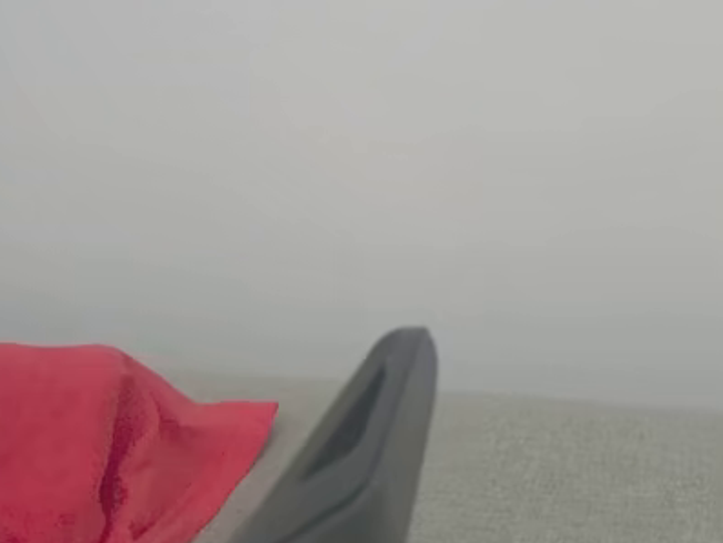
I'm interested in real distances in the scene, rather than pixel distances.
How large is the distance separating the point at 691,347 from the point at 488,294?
140 mm

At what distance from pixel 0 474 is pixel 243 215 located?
1.028ft

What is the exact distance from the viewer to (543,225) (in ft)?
1.836

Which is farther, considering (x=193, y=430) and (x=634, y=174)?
(x=634, y=174)

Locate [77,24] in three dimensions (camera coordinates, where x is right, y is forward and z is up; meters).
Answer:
(-0.166, 0.586, 0.149)

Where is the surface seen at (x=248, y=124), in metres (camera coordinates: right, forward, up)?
(-0.067, 0.587, 0.091)

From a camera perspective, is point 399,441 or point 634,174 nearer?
point 399,441

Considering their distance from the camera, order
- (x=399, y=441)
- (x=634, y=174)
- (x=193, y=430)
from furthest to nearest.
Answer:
(x=634, y=174) → (x=193, y=430) → (x=399, y=441)

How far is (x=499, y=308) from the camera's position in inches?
23.78

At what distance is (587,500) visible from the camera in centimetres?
37.3

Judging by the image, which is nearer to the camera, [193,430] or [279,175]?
[193,430]

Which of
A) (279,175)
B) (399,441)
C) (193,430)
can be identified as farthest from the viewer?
(279,175)

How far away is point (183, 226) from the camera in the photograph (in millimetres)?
645

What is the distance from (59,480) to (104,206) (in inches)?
13.38

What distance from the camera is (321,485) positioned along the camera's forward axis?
0.295 feet

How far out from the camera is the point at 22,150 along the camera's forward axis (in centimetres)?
65.2

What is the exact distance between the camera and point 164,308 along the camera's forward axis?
0.686 metres

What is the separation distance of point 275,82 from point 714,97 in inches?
10.34

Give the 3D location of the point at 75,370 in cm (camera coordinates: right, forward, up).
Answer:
(-10.1, 36.8, -3.5)

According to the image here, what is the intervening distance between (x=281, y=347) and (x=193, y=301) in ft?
0.220

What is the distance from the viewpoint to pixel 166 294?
679mm

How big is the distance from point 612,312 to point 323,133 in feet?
0.713

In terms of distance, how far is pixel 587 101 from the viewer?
0.507 m
